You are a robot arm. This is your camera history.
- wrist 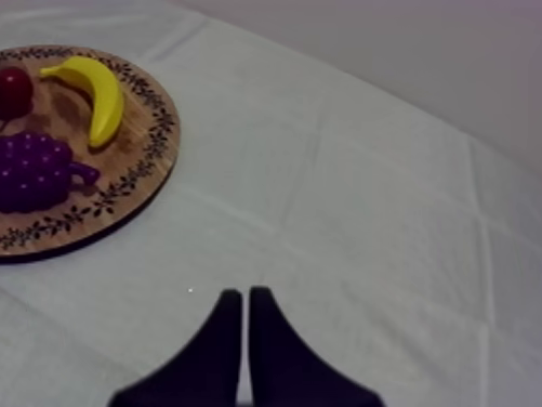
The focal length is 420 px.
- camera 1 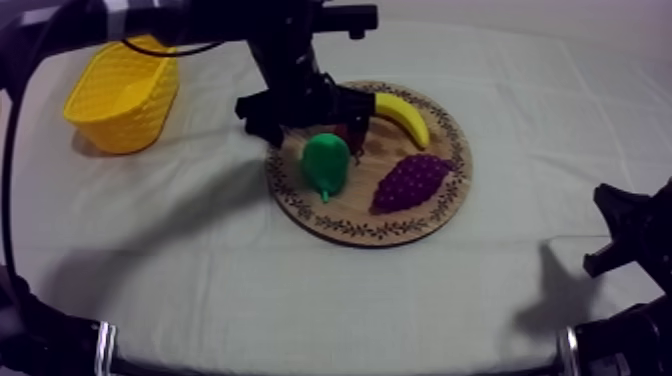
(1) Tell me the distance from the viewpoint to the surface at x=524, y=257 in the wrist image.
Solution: 434 mm
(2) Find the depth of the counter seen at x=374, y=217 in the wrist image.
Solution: 403 mm
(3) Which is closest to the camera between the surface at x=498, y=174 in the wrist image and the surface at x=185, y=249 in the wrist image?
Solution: the surface at x=185, y=249 in the wrist image
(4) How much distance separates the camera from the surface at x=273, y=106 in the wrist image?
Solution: 484 mm
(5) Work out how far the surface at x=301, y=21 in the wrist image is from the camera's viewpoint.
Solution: 583 mm
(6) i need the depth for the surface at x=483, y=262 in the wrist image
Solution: 403 mm
